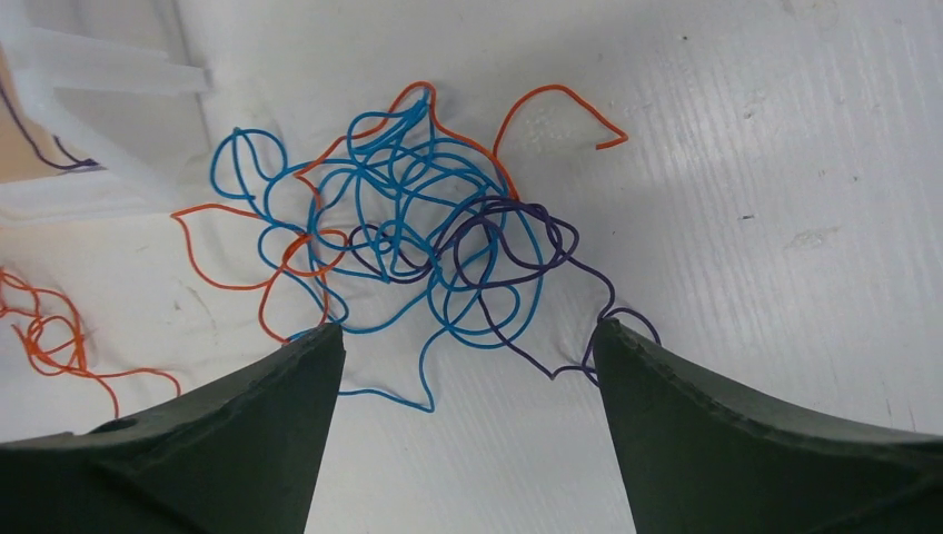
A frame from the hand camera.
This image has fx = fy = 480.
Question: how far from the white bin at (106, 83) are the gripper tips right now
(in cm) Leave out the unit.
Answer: 15.8

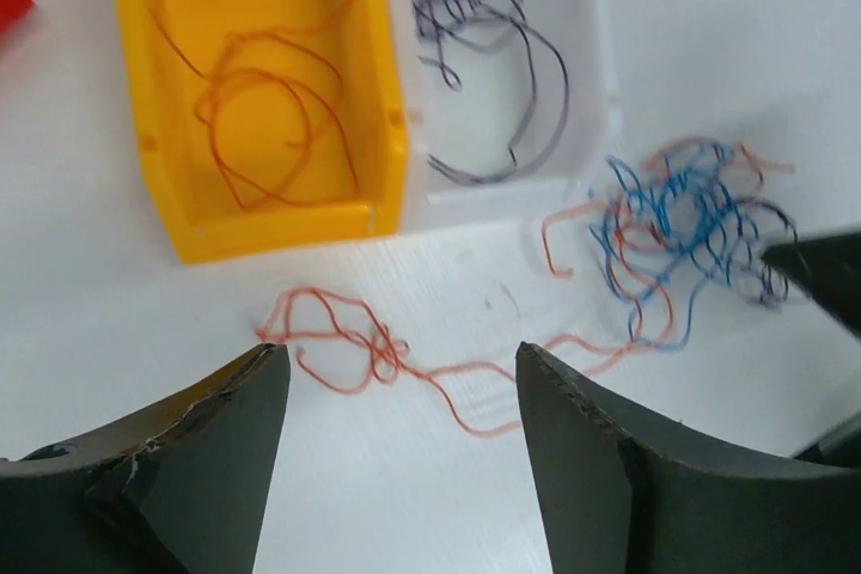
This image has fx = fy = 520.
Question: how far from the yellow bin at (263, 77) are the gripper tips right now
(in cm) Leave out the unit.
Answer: 23.2

